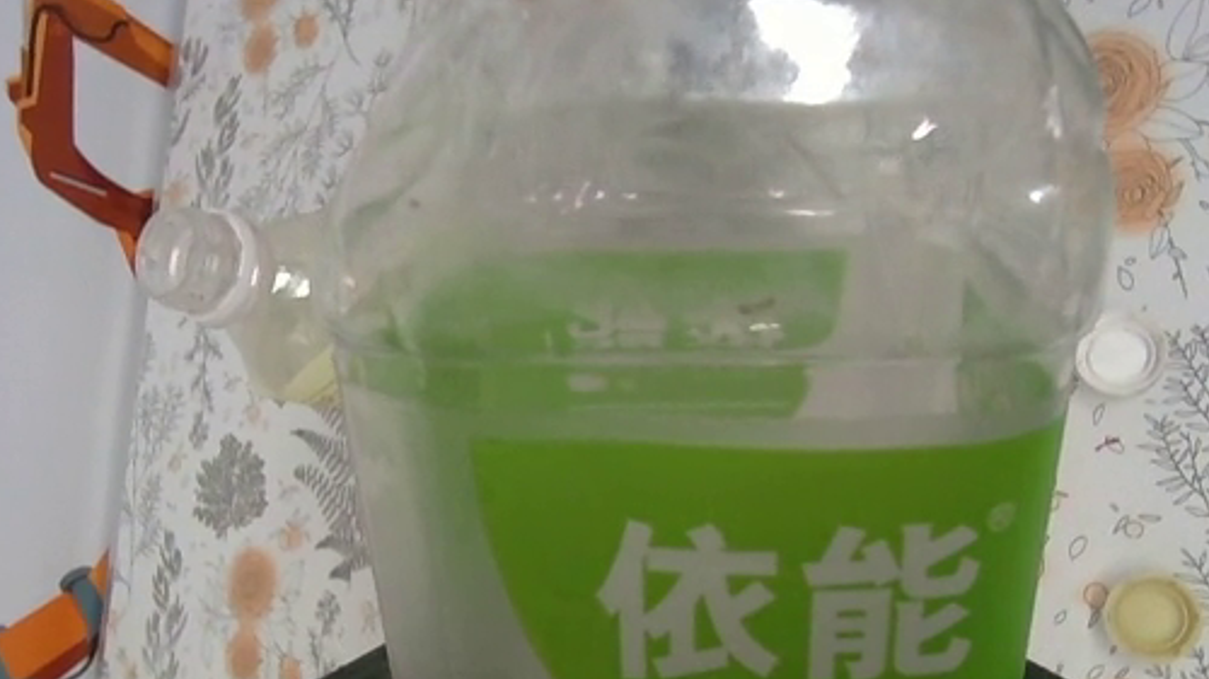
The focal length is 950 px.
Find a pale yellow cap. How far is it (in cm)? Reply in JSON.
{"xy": [1149, 614], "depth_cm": 32.5}
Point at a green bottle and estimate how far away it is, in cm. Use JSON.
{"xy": [731, 614], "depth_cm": 6.3}
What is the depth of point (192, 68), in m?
0.598
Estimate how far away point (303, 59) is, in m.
0.548
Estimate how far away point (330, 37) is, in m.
0.539
